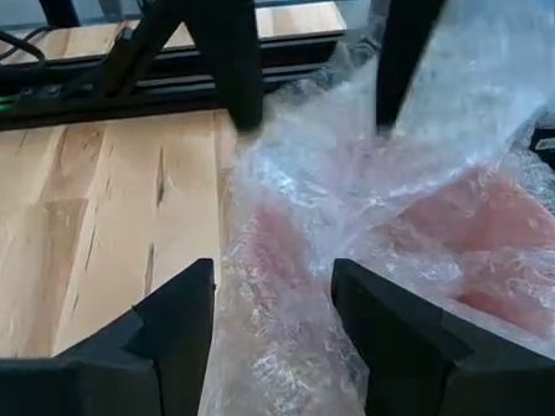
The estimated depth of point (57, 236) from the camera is 241 millimeters.
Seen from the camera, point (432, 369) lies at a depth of 64 millimeters.
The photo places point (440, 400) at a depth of 62 millimeters.
